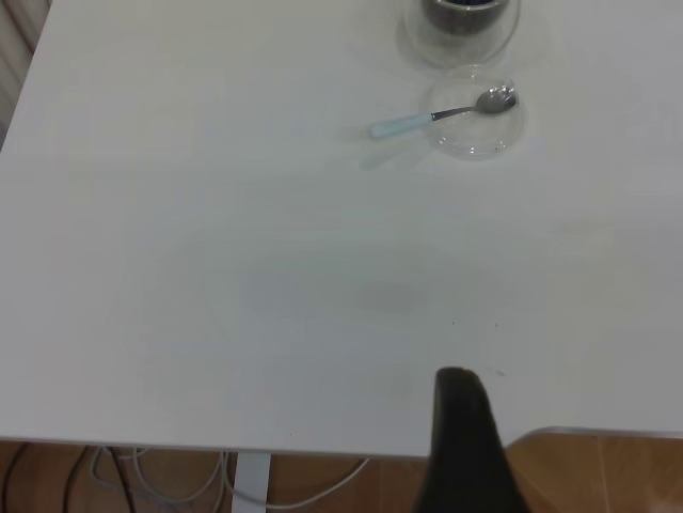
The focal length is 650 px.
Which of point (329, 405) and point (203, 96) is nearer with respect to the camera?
point (329, 405)

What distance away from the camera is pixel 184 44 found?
606mm

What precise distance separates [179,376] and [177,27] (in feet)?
1.102

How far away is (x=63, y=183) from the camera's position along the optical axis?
1.791 feet

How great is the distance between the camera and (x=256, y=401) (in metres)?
0.467

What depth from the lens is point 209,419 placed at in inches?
18.21

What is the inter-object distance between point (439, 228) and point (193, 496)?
102.8 centimetres

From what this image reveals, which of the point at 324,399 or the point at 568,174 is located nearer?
the point at 324,399

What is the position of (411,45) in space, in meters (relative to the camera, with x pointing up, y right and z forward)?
(0.200, 0.057, 0.600)

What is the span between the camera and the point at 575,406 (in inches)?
18.16

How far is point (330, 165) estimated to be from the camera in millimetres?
548

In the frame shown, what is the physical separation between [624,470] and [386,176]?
105.4cm

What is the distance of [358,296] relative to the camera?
49.8 centimetres

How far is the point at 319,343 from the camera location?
1.586ft

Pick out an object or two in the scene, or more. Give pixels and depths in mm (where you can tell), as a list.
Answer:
- spoon (443, 113): 565 mm
- glass cup (461, 21)

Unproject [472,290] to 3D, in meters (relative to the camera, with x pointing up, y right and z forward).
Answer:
(-0.020, 0.094, 0.498)

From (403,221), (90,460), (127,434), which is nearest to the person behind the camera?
(127,434)

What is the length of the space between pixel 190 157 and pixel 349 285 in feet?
0.588
